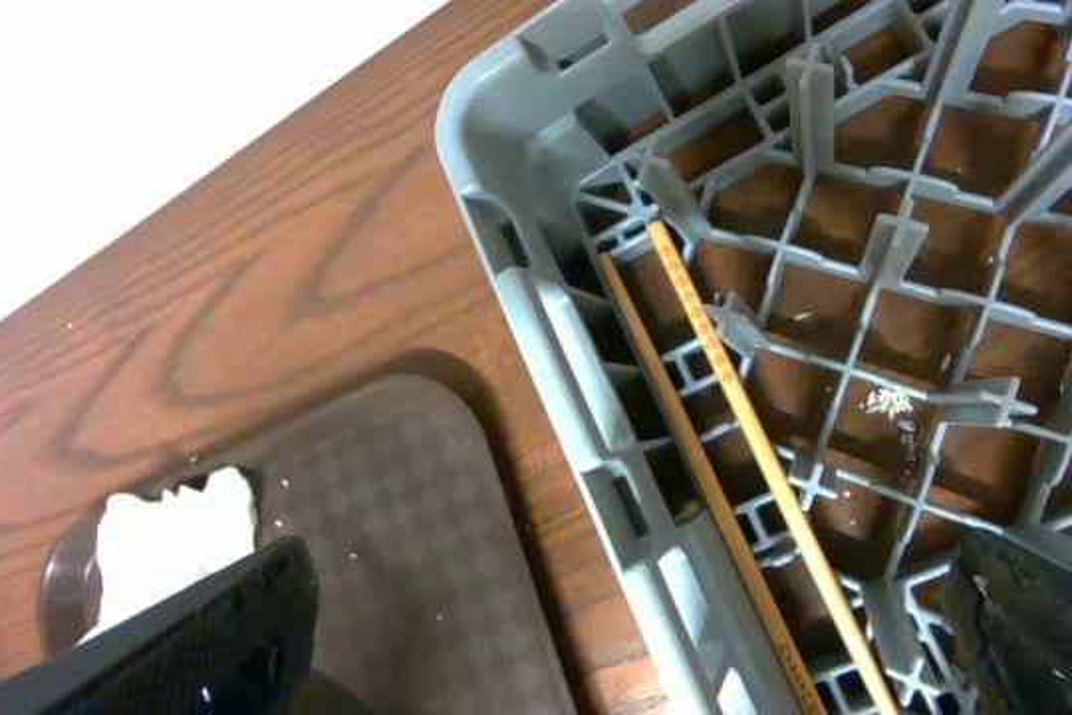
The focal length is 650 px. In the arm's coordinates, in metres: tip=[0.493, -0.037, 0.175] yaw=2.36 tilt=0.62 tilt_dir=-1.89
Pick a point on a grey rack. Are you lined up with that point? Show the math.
Grey rack: pixel (572, 112)
Where the gripper would land if it went straight down: (751, 492)
Gap right in the picture ≈ -0.058 m
Gap up in the picture ≈ 0.141 m
Picture right, in the arm's axes = (cos(yaw), sin(yaw)) = (cos(2.36), sin(2.36)) = (-0.710, 0.704)
Picture up, in the arm's axes = (-sin(yaw), cos(yaw)) = (-0.704, -0.710)
Move = gap right × picture right + gap up × picture up = -0.058 × (-0.710, 0.704) + 0.141 × (-0.704, -0.710) = (-0.058, -0.141) m
New position = tip + move = (0.493, -0.037) + (-0.058, -0.141) = (0.435, -0.178) m
Distance to move = √((-0.058)² + (-0.141)²) = 0.152 m
Lined up (within 0.02 m)? 0.152 ≥ 0.02, so no
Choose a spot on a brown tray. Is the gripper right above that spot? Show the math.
Brown tray: pixel (374, 477)
Where the gripper would land if it went straight down: (751, 492)
Gap right in the picture ≈ -0.185 m
Gap up in the picture ≈ -0.001 m
Picture right, in the arm's axes = (cos(yaw), sin(yaw)) = (cos(2.36), sin(2.36)) = (-0.710, 0.704)
Picture up, in the arm's axes = (-sin(yaw), cos(yaw)) = (-0.704, -0.710)
Move = gap right × picture right + gap up × picture up = -0.185 × (-0.710, 0.704) + (-0.001) × (-0.704, -0.710) = (0.132, -0.130) m
New position = tip + move = (0.493, -0.037) + (0.132, -0.130) = (0.625, -0.167) m
Distance to move = √(0.132² + (-0.130)²) = 0.185 m
Lined up (within 0.02 m)? 0.185 ≥ 0.02, so no
